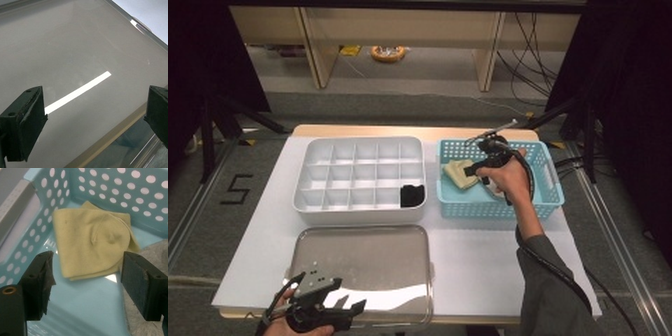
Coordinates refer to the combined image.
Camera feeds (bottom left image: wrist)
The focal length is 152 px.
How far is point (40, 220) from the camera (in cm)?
17.7
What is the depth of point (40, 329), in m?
0.17
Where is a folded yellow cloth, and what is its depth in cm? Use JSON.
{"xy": [93, 243], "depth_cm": 18.4}
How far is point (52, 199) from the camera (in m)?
0.18
